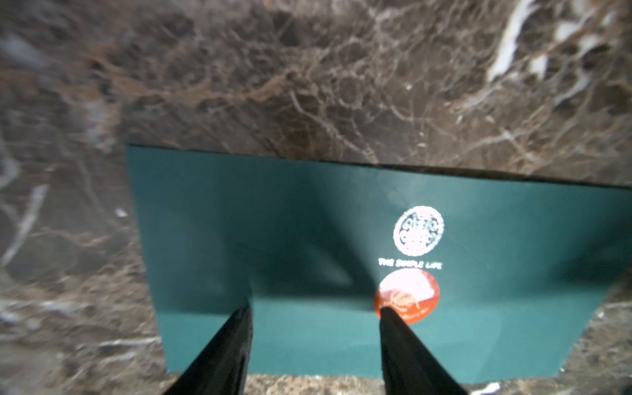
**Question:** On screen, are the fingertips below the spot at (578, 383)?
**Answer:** No.

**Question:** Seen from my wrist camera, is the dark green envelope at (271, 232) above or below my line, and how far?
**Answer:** Moving 34 millimetres up aligns it.

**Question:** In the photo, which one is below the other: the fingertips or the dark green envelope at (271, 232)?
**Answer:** The fingertips appear below the dark green envelope at (271, 232) in the photo.

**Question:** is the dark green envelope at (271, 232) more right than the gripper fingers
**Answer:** no

